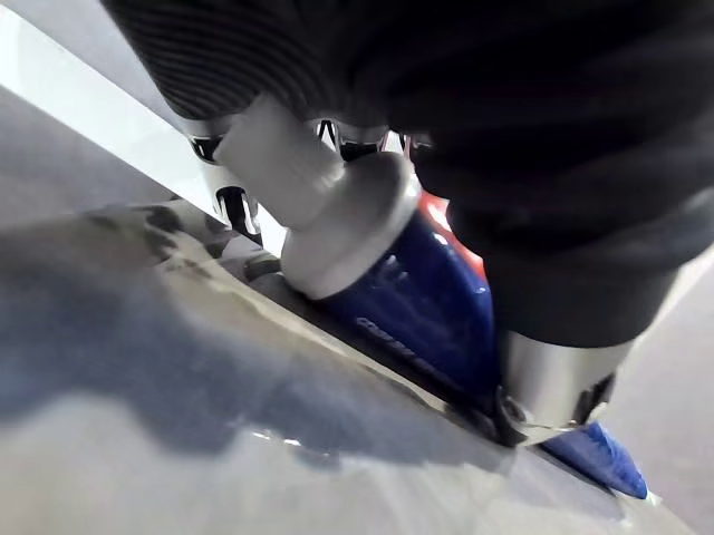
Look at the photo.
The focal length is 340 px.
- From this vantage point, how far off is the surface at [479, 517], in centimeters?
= 10.1
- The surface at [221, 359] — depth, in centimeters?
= 6.6
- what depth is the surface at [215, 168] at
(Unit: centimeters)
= 10.2
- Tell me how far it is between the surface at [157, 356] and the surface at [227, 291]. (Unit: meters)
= 0.028
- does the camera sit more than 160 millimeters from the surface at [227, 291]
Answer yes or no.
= no
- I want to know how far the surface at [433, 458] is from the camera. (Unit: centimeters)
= 9.9
